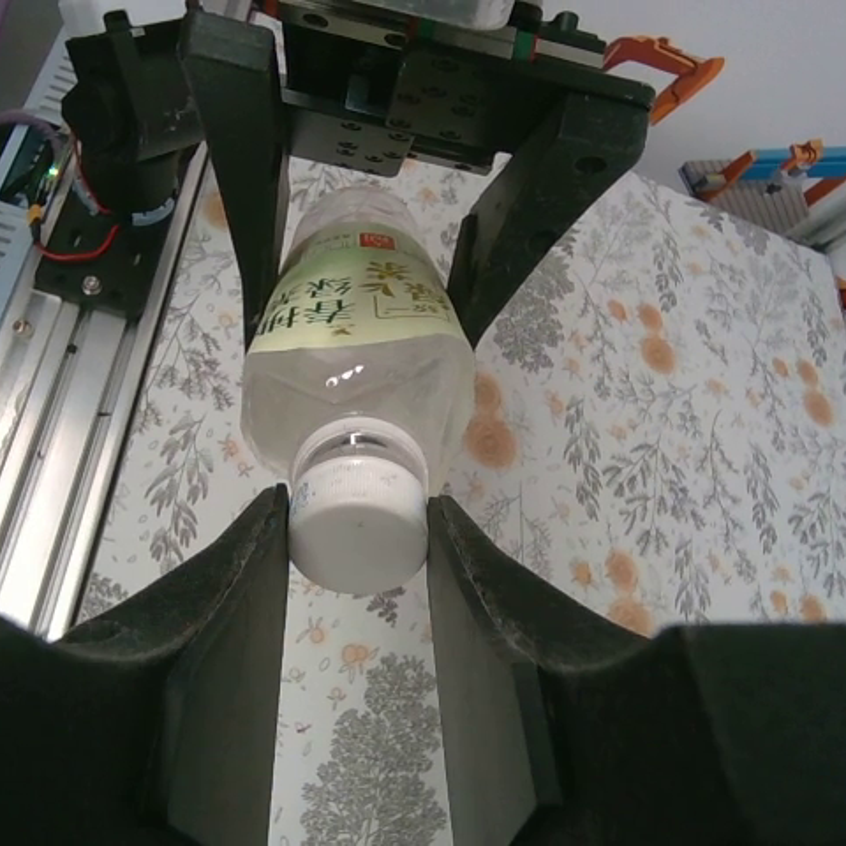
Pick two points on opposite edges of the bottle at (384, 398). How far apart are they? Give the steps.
True span ≈ 6.0 cm
Endpoints: (247, 356), (466, 424)
Span in the image = sqrt((466 - 247)^2 + (424 - 356)^2) = 229 px
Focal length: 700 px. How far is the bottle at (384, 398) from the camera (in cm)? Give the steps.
Depth = focal length * true span / span in the image = 700 * 6.0 / 229 = 18.3 cm
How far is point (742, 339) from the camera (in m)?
0.701
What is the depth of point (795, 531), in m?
0.620
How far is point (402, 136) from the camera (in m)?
0.213
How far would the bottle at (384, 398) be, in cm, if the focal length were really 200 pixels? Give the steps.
Depth = focal length * true span / span in the image = 200 * 6.0 / 229 = 5.2 cm
